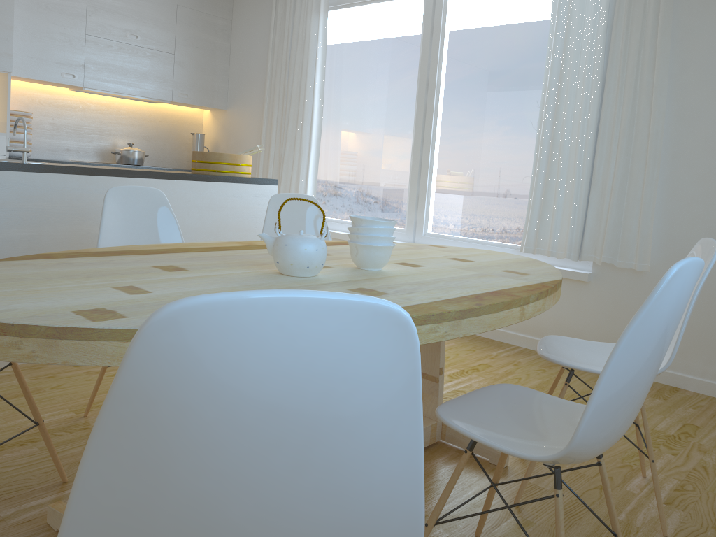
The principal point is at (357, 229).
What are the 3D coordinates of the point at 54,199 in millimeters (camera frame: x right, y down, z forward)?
(-1450, -143, 2960)

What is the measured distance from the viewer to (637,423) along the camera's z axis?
2.21m

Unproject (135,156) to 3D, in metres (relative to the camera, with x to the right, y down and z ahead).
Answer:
(-1.97, -0.65, 5.48)

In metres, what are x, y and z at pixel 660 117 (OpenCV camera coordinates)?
(1.64, -0.61, 3.36)

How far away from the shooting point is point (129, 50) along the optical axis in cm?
522

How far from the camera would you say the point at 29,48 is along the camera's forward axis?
4639 mm

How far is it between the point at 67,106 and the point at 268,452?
540 cm

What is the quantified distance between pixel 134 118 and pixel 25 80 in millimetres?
1053

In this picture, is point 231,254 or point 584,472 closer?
point 231,254

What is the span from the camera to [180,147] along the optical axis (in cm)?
613

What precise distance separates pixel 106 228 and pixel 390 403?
2.02m

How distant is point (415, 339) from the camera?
0.62 m

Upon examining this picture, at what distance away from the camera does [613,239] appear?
3489 mm

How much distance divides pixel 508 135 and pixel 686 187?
1.18 metres

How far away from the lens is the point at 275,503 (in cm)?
62

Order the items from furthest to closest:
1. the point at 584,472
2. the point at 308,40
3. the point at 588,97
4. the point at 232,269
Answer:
1. the point at 308,40
2. the point at 588,97
3. the point at 584,472
4. the point at 232,269

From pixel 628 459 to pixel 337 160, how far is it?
3.38 meters

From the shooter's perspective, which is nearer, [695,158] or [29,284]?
[29,284]

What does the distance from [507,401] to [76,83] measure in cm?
454

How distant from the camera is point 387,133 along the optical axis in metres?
4.82

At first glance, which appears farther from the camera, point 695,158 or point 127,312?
point 695,158

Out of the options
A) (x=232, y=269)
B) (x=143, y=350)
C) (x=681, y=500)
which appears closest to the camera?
(x=143, y=350)

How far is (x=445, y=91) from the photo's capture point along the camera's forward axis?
446cm
